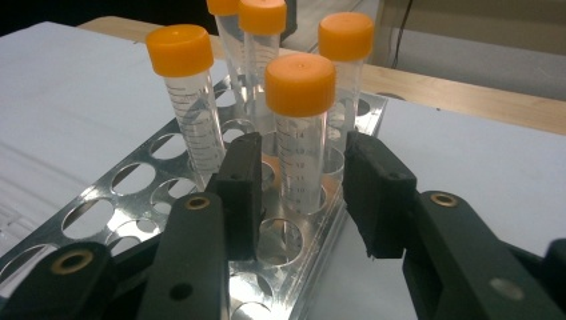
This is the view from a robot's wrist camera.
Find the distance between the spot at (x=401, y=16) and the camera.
128.4 cm.
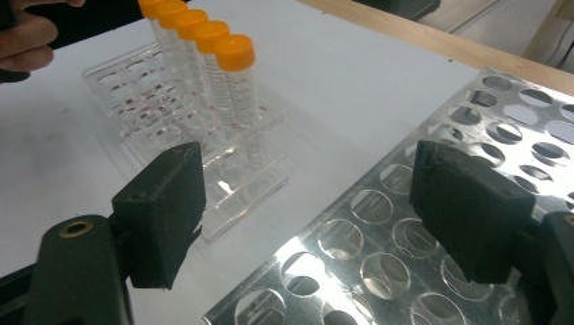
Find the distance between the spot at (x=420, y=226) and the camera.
13.3 cm.
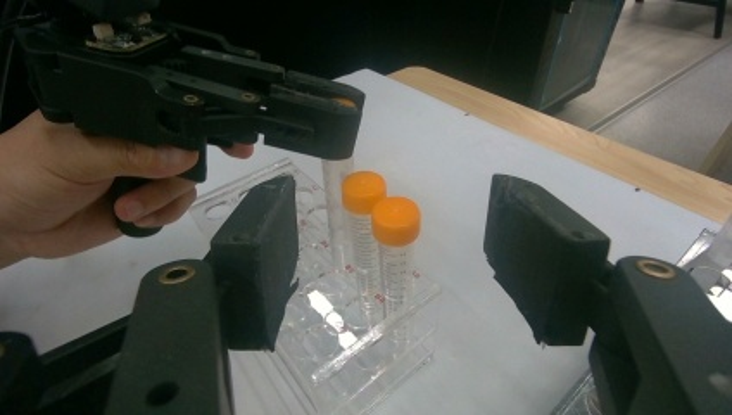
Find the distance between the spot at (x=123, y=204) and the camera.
18.4 cm.
